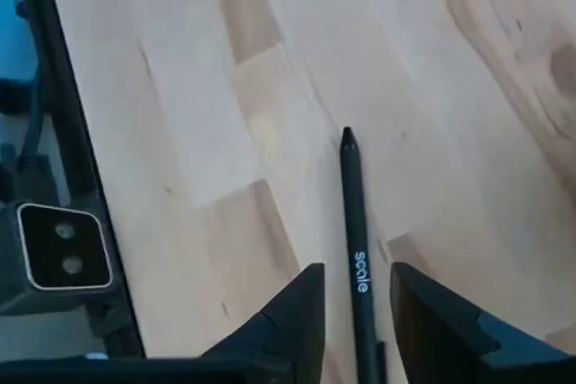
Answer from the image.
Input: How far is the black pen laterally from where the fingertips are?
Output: right by 0.009 metres
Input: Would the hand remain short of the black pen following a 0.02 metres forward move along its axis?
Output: yes
